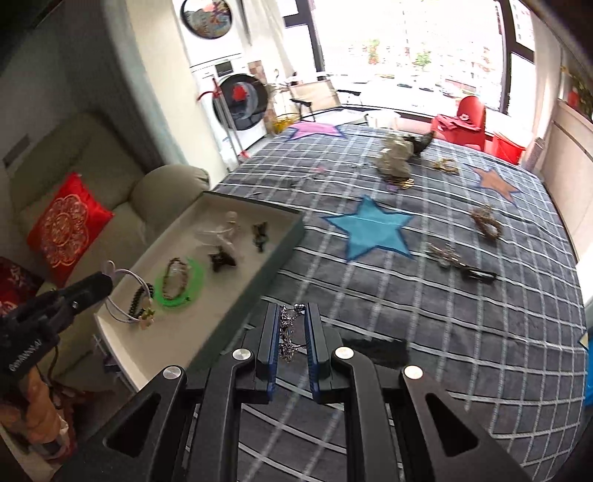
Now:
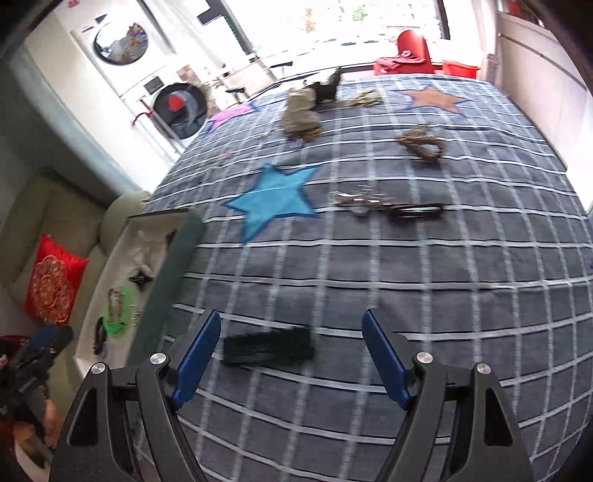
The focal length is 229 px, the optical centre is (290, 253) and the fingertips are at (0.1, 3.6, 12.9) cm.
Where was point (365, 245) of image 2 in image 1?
[445, 290]
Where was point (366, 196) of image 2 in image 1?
[449, 253]
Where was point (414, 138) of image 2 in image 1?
[482, 216]
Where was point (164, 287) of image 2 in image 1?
[264, 278]
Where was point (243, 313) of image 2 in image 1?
[346, 320]
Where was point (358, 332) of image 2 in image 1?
[436, 351]
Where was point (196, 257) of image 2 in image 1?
[293, 258]
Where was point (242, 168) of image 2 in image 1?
[340, 190]
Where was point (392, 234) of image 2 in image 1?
[462, 286]
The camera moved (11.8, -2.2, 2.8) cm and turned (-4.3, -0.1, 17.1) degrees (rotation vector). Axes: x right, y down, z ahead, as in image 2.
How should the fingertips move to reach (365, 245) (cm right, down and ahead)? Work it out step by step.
In image 1: (445, 290)
Lens distortion: too large to triangulate
Depth ~ 19.0 cm
Right of the camera ~ 6.5 cm
Down from the camera ~ -0.7 cm
Offset = (right, down, depth) - fingertips = (6.5, -0.7, 19.0) - (0.1, 3.6, 12.9) = (6.4, -4.3, 6.1) cm
If I closed now, would that point be between the fingertips? no
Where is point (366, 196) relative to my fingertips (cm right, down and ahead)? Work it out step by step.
In image 1: (449, 253)
Lens distortion: too large to triangulate
Depth ~ 20.8 cm
Right of the camera ~ 7.4 cm
Down from the camera ~ -5.5 cm
Offset = (right, down, depth) - fingertips = (7.4, -5.5, 20.8) - (0.1, 3.6, 12.9) = (7.3, -9.1, 7.9) cm
If I closed now, would that point be between the fingertips? no
